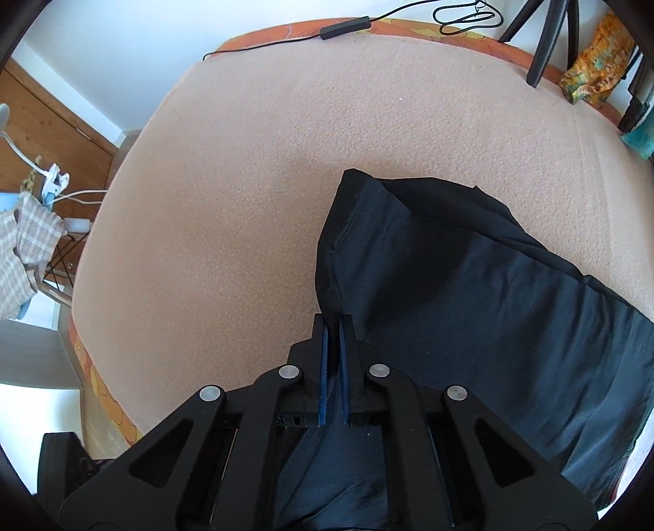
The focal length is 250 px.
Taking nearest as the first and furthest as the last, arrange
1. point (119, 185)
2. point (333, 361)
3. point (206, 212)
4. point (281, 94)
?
point (333, 361), point (206, 212), point (281, 94), point (119, 185)

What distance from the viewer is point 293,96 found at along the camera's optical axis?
7.98 inches

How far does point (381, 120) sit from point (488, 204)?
10.4 cm

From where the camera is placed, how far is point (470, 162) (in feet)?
0.48

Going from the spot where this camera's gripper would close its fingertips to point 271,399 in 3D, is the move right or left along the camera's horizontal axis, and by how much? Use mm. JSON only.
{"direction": "left", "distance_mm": 17}

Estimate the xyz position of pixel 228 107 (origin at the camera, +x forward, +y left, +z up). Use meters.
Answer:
(0.225, 0.111, 0.166)

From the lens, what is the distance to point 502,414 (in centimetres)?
8.9

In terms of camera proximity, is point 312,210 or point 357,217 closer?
point 357,217

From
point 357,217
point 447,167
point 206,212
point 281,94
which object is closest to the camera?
point 357,217

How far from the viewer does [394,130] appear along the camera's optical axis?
0.17 meters

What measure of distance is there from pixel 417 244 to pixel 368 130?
0.10m

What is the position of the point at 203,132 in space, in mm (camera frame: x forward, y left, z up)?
(223, 136, 135)

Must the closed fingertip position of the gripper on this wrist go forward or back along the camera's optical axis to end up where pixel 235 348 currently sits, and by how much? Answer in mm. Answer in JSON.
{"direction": "forward", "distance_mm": 20}

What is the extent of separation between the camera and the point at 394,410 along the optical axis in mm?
57

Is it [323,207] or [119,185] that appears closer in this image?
[323,207]

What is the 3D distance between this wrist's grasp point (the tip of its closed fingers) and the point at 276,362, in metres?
0.04

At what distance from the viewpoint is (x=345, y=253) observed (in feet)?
0.41

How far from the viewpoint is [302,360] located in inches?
3.32

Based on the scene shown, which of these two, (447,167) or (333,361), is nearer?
(333,361)

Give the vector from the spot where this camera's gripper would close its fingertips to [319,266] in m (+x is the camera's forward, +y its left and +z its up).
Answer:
(-0.001, 0.006, 0.032)

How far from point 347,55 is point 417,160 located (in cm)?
16.7

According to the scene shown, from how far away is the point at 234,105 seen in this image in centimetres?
22.2

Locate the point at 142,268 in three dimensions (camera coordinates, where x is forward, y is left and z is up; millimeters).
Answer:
(194, 180, -10)

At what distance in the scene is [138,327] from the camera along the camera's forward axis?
0.583 ft

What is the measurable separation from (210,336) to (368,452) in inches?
5.01

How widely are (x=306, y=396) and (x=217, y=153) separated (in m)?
0.22

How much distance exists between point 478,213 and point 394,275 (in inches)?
2.30
